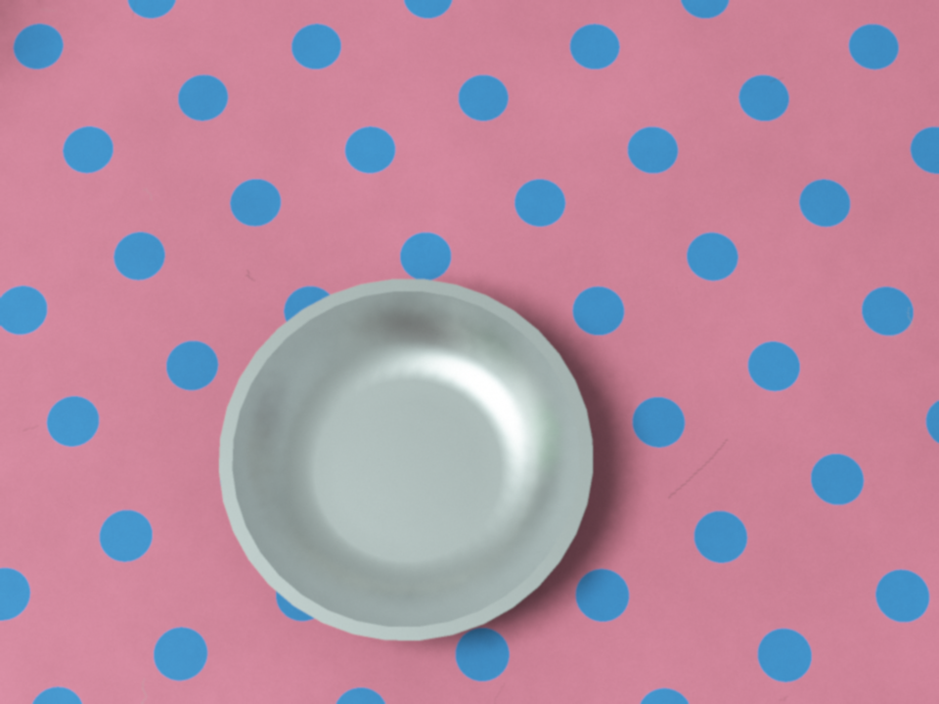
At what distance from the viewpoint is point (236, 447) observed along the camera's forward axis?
1.737ft

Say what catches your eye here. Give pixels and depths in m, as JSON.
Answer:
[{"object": "bowl", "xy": [406, 460], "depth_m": 0.541}]

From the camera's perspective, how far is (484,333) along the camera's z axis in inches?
21.33

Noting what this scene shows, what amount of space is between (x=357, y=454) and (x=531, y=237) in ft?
0.223

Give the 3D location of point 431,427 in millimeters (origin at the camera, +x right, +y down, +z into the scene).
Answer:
(-9, 18, 543)

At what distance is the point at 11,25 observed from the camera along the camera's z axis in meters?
0.578

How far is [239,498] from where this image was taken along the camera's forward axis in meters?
0.526

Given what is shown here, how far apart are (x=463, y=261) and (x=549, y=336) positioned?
0.091 feet

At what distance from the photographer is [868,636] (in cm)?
53.2

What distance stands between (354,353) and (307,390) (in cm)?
1.4

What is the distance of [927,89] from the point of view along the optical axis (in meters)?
0.572

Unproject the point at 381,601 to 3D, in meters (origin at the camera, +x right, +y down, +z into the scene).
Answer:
(-0.020, 0.056, 0.526)

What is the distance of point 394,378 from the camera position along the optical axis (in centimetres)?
54.6

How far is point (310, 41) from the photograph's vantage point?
0.577 m

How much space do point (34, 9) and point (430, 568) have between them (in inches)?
6.79
